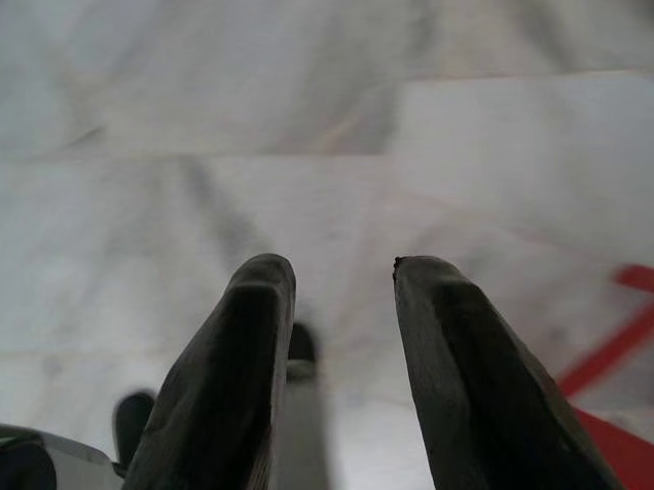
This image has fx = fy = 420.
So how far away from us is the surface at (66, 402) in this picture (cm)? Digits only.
67.6
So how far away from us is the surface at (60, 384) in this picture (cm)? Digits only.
68.2
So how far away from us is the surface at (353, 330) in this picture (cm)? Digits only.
65.3
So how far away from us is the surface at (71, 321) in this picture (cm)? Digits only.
69.8
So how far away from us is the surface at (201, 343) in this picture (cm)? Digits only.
6.7
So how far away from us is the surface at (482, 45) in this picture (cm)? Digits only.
86.0
